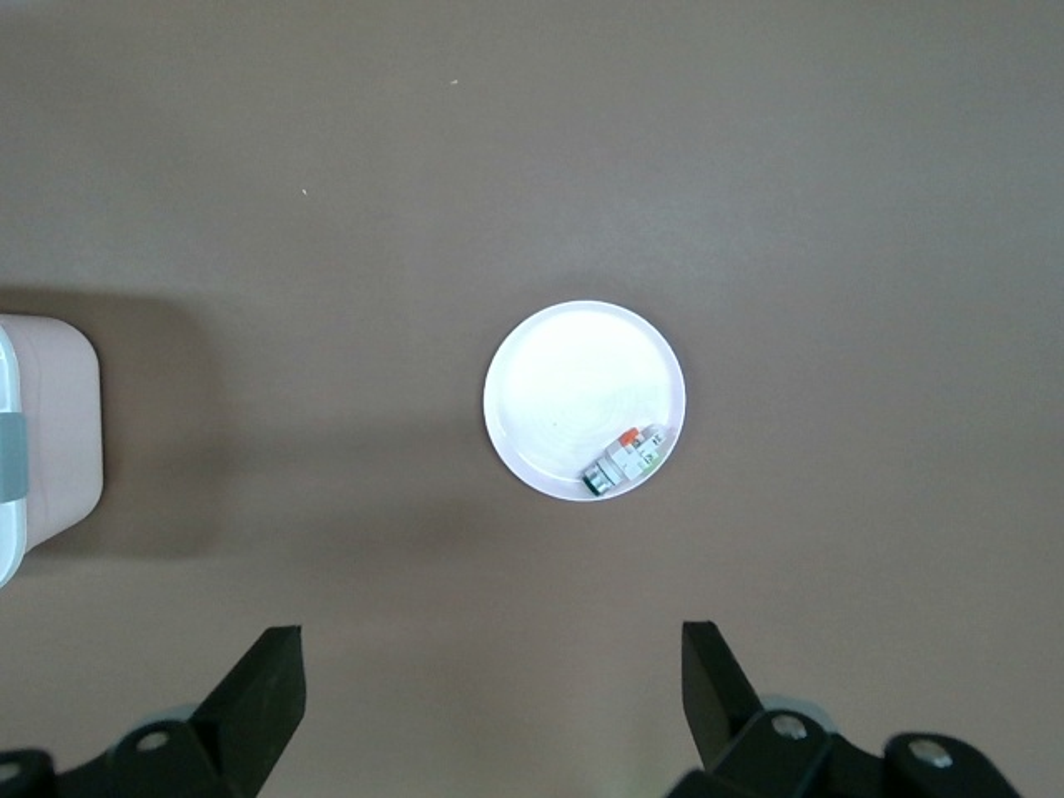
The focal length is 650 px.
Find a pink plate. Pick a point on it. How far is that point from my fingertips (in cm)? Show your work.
Where the fingertips would meet: at (493, 635), depth ≈ 16.4 cm
Pink plate: at (586, 399), depth ≈ 60.1 cm
Forward = object depth - fingertip depth = 60.1 - 16.4 = 43.7 cm
Right of the fingertips ≈ 5.8 cm
Down from the fingertips ≈ -6.2 cm
Distance = √(forward² + right² + down²) = √(43.7² + 5.8² + (-6.2)²) = 44.5 cm
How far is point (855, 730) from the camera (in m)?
0.638
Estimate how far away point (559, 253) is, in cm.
58.9
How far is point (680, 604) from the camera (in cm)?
62.4
